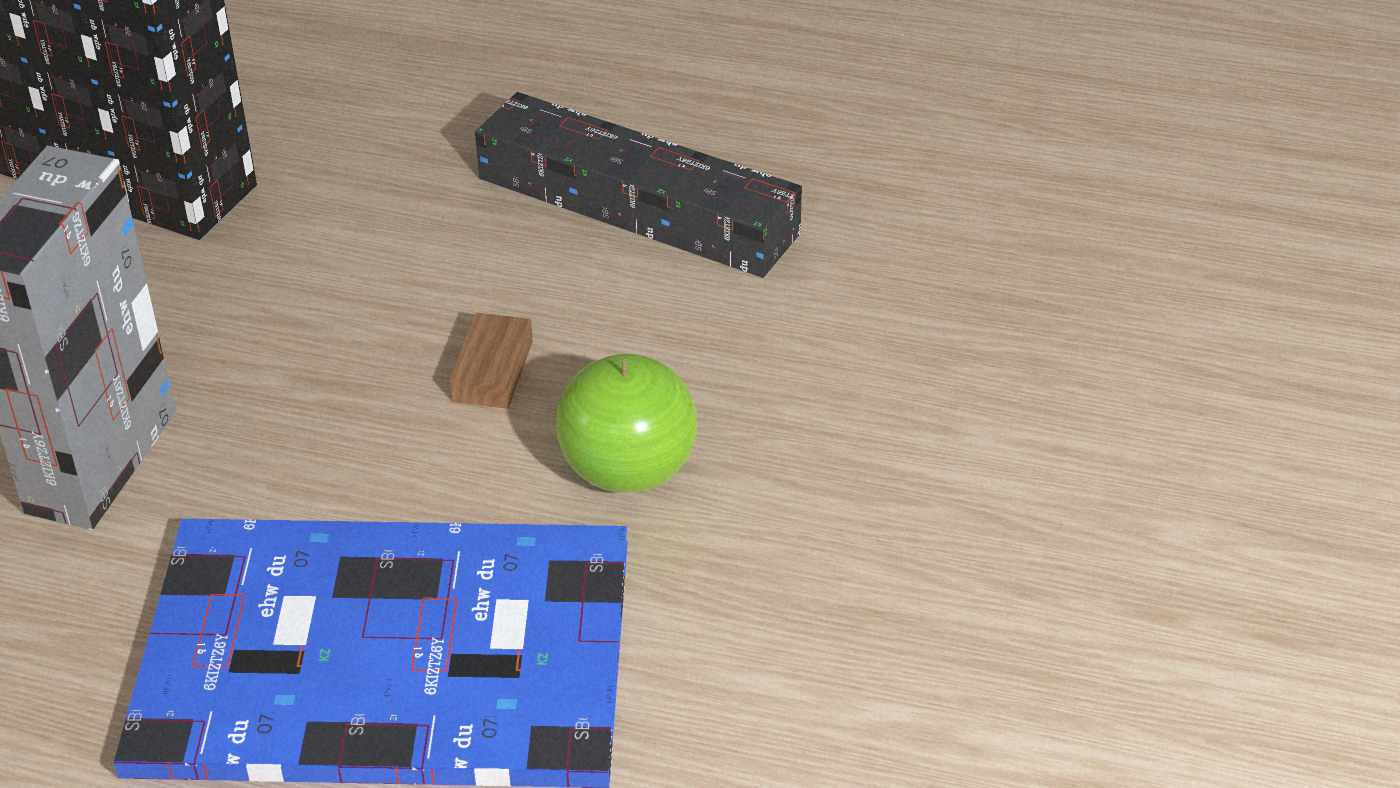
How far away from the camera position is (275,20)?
4.920 feet

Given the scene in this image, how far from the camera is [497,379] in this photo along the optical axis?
1.211 m

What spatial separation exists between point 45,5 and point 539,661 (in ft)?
1.602

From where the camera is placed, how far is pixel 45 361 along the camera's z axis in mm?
1073

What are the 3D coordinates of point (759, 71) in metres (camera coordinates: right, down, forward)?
(0.039, -0.209, 1.452)

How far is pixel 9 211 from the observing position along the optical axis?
107.1 cm

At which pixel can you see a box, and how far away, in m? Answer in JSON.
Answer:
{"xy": [75, 339], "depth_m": 1.096}

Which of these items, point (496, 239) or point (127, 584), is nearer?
point (127, 584)

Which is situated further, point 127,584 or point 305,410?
point 305,410

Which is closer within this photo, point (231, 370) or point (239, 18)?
point (231, 370)

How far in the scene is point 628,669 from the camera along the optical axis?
3.552 ft

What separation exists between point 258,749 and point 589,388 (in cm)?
24.6

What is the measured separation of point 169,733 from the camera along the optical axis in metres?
1.041

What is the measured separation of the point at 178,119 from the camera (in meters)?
1.270

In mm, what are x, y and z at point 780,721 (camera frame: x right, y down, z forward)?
(38, 155, 1058)

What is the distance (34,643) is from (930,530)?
451 mm

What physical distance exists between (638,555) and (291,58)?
19.89 inches

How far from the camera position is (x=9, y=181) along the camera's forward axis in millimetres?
1372
